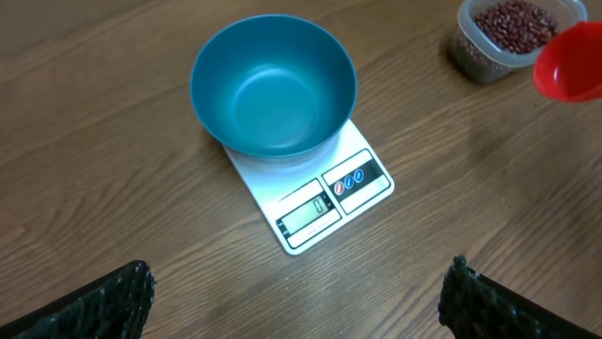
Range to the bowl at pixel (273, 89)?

Around 37.2 cm.

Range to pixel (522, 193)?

Around 38.6 cm.

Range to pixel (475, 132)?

Around 41.3 cm.

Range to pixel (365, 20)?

Around 47.1 cm.

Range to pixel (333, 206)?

Around 35.3 cm.

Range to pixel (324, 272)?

Around 34.4 cm.

